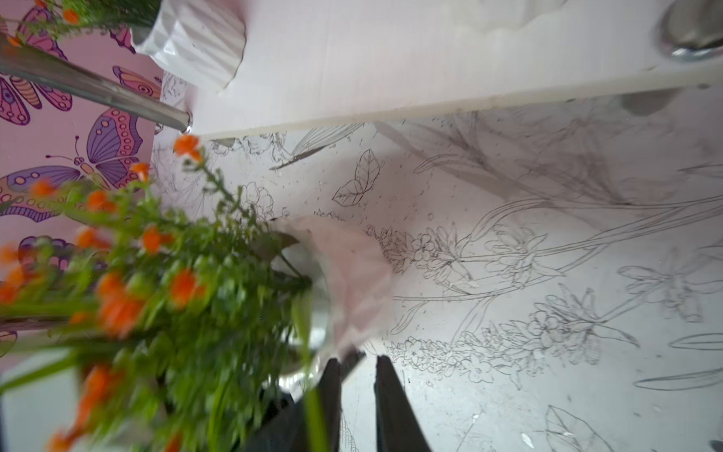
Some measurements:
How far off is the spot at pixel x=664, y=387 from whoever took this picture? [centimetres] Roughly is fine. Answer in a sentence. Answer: I'd estimate 16 cm.
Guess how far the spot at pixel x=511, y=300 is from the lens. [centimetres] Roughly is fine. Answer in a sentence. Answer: The spot at pixel x=511, y=300 sits about 21 cm away.
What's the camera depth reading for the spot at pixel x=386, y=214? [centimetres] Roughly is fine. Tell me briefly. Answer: About 27 cm from the camera.
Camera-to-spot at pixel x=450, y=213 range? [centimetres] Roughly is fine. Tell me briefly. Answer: Around 24 cm.
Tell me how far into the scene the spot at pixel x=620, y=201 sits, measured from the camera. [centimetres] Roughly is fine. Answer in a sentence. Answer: It's roughly 18 cm from the lens.
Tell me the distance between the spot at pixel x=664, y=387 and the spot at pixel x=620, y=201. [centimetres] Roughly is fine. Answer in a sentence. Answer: I get 10 cm.
